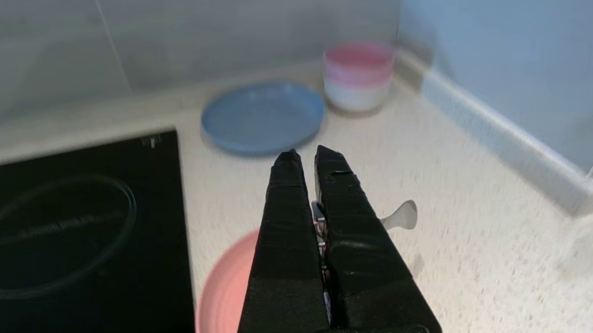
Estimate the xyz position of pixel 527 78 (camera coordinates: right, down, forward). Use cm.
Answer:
(28.4, -10.9, 45.9)

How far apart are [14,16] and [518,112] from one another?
713mm

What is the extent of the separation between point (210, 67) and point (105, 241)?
1.214 ft

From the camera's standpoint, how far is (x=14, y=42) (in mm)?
523

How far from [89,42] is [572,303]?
0.70m

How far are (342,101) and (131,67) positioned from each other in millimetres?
360

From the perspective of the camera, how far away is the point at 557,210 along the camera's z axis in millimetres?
425

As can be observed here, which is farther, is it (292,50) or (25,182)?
(292,50)

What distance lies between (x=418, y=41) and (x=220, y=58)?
359 millimetres

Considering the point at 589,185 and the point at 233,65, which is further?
the point at 233,65

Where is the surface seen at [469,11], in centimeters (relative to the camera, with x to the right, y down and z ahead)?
(24.6, -22.1, 52.8)

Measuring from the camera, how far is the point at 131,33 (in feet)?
1.88

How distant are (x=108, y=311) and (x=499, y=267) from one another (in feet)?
1.28

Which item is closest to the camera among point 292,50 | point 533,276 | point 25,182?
point 533,276

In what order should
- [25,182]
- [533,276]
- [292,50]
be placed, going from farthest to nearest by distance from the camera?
[292,50] → [25,182] → [533,276]

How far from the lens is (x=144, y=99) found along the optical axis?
0.63 meters

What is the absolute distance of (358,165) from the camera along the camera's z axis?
0.51 m

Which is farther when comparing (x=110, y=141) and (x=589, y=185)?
(x=110, y=141)

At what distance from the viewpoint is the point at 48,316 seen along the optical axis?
1.094 feet

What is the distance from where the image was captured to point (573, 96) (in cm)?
40.6

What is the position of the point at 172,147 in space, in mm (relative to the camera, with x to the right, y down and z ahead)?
(-192, -29, 552)

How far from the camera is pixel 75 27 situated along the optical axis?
1.778 feet

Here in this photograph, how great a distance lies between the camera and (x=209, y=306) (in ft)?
1.03
